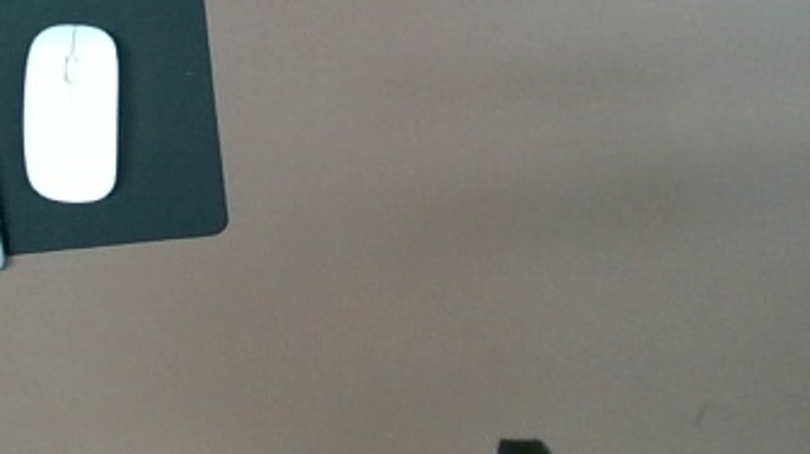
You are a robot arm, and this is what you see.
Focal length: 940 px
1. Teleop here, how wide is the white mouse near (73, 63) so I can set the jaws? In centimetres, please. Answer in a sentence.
The width across the white mouse near (73, 63) works out to 5.7 cm.
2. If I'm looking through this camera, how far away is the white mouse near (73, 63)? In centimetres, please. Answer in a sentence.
The white mouse near (73, 63) lies at roughly 57.9 cm from the camera.
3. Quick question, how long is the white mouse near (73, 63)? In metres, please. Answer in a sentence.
The true length of the white mouse near (73, 63), not its pixel size, is 0.111 m.
